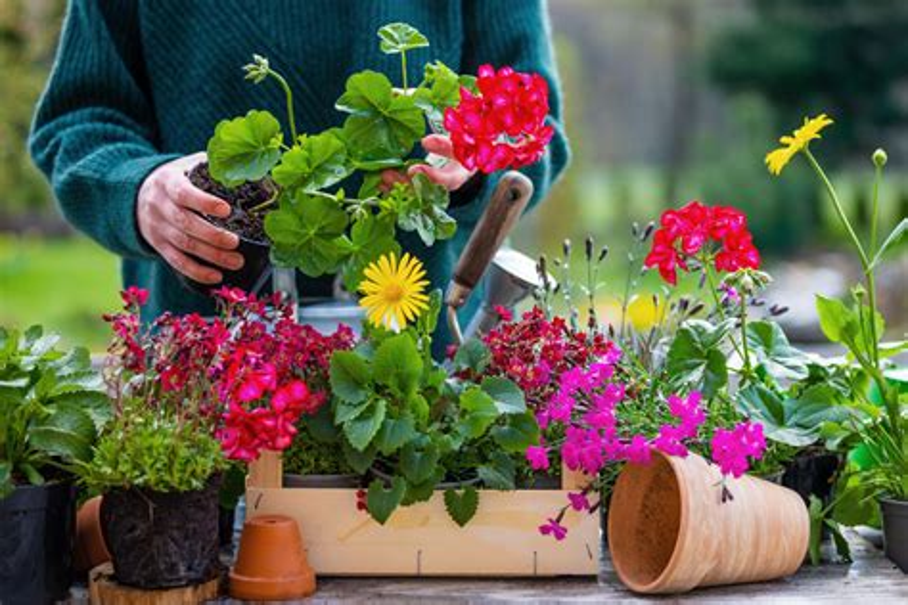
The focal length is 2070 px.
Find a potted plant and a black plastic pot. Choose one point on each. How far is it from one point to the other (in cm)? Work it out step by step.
Potted plant: pixel (359, 157), depth ≈ 186.9 cm
Black plastic pot: pixel (163, 537), depth ≈ 176.1 cm
Offset in the image plane ≈ 36.8 cm
Depth offset = 186.9 − 176.1 = 10.8 cm
Total distance = √(offset in the image plane² + depth offset²) = √(36.8² + 10.8²) = 38.4 cm
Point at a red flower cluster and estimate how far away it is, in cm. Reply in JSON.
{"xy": [227, 368], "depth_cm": 180.8}
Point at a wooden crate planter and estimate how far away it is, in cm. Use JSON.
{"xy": [430, 533], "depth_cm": 184.7}
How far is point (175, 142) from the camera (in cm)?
243.8
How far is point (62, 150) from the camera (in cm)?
235.6
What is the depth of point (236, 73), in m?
2.39
